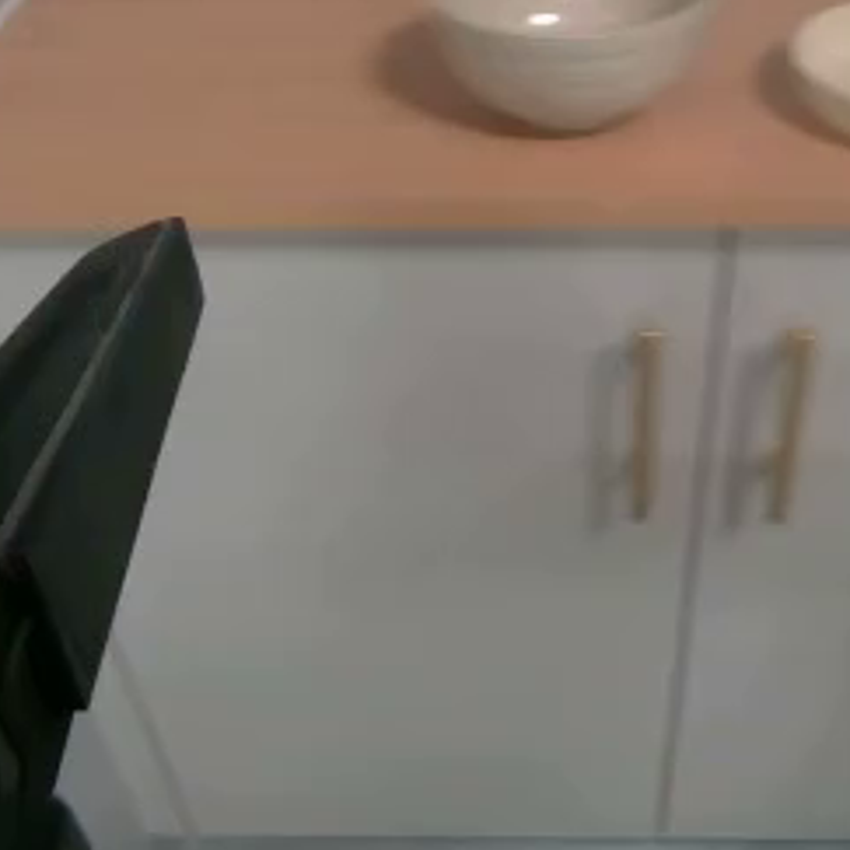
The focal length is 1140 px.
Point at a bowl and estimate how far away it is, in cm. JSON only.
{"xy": [571, 1], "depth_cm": 60.8}
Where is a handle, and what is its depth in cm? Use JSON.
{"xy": [795, 337], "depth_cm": 57.7}
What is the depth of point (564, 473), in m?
0.655
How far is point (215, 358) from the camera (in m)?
0.585
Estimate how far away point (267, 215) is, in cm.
50.8
